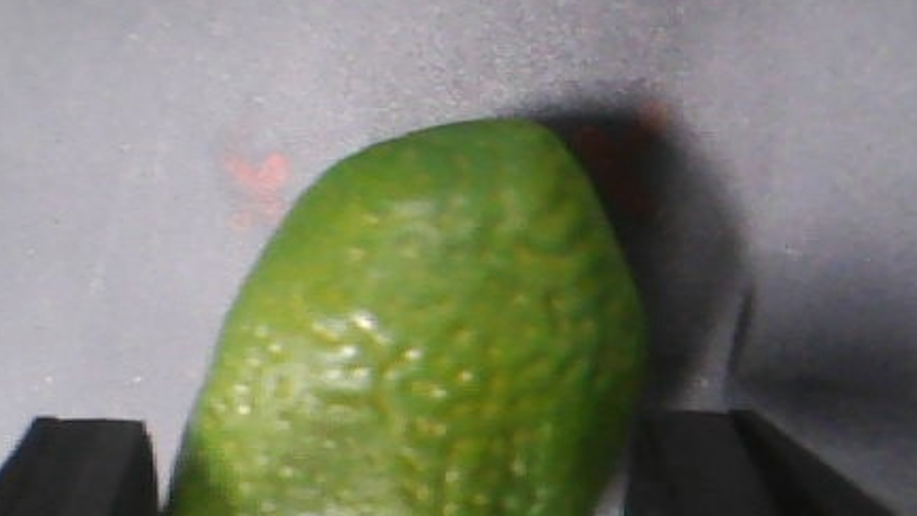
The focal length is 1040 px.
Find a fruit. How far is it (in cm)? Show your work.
Location: (398, 457)
Opposite edges: (214, 358), (596, 493)
Apparent span = sqrt((596 - 214)^2 + (493 - 358)^2) = 405 px
Physical span: about 4.5 cm
Depth = focal length * physical span / apparent span = 1040 * 4.5 / 405 = 11.6 cm
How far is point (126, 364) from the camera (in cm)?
19.0
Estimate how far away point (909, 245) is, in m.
0.135
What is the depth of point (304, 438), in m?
0.109
